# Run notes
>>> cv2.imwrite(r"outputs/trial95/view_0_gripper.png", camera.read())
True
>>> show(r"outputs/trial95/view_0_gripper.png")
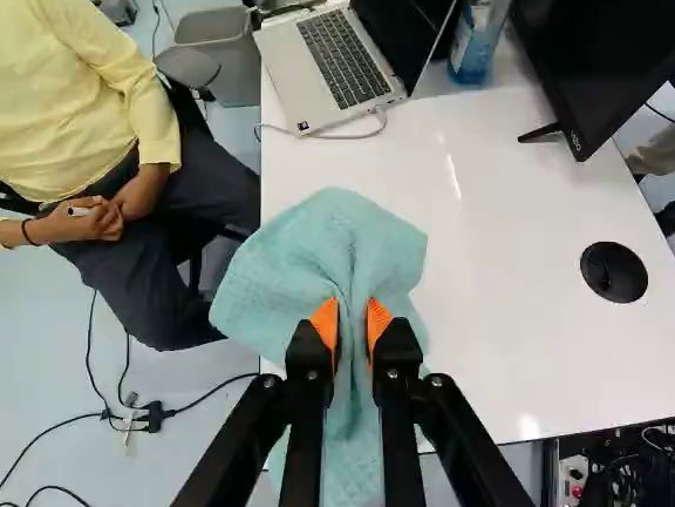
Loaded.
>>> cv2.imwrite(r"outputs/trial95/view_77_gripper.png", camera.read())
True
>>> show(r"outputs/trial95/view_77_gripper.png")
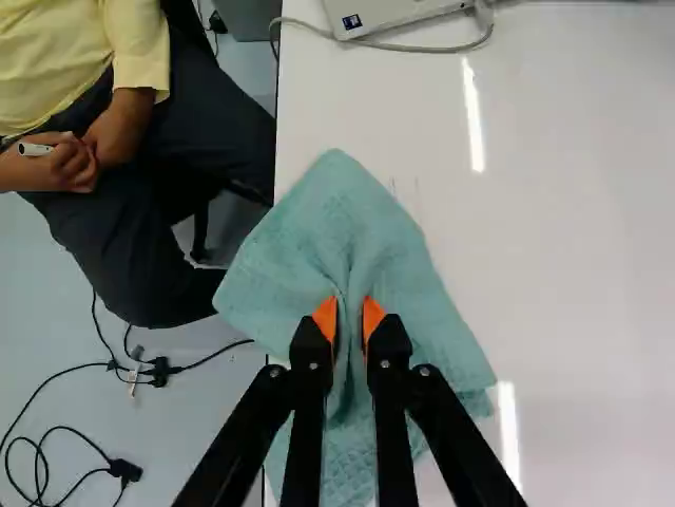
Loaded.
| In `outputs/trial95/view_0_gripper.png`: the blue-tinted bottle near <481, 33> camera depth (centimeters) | 44.5 |
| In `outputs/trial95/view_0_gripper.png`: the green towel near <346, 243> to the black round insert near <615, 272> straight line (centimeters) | 41.2 |
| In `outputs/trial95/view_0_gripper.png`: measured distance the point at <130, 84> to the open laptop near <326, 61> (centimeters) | 46.2 |
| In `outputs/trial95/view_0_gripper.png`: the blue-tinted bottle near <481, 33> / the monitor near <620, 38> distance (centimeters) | 19.7 |
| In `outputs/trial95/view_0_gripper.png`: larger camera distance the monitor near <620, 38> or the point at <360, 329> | monitor near <620, 38> |
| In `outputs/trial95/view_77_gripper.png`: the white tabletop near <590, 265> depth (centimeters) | 21.4 |
